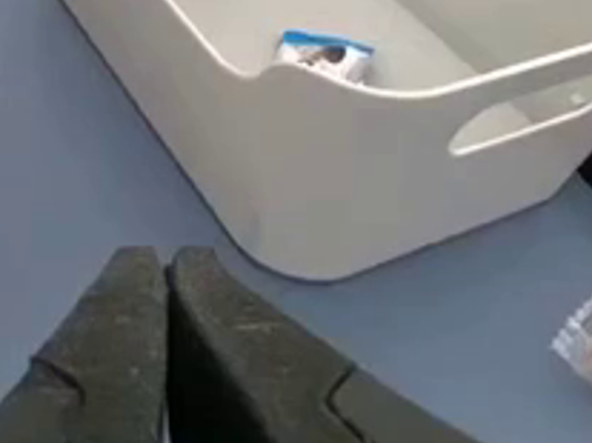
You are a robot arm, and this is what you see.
<question>Is the spot at (496,381) more in the foreground than the spot at (316,4)?</question>
<answer>Yes.</answer>
